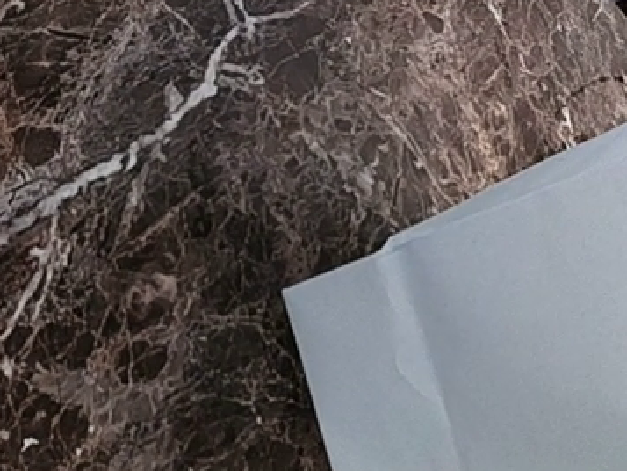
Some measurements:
In the depth comparison of pixel (6, 464) and pixel (378, 144), the closer one is pixel (6, 464).
Measured from the camera, the farther of pixel (290, 25) and pixel (548, 141) is pixel (548, 141).
Relative to pixel (78, 394), pixel (520, 9) is further back by 23.7 cm.
From pixel (290, 25) to pixel (378, 144) it is 7.1 cm.
The picture puts pixel (23, 454) at a depth of 16.6 cm.
